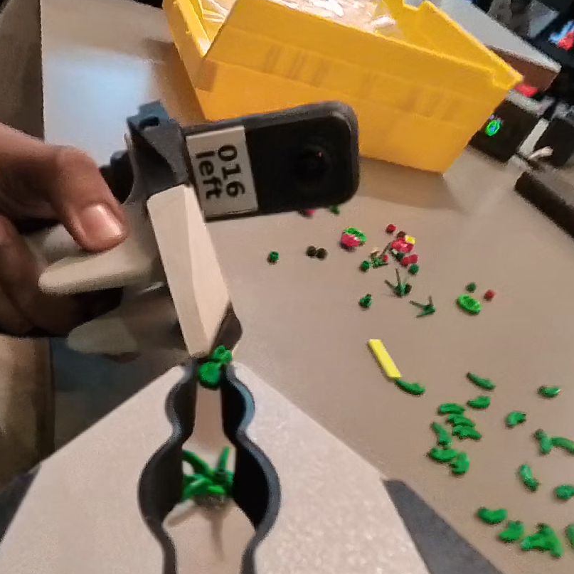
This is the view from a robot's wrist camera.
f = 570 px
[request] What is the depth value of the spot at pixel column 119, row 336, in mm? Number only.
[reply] 199
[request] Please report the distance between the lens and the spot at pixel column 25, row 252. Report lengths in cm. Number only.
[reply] 22.4
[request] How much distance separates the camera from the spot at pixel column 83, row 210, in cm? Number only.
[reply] 20.1
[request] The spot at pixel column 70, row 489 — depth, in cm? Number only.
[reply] 8.2
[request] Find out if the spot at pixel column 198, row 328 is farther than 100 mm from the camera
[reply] yep
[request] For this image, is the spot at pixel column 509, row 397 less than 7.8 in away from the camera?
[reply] nope
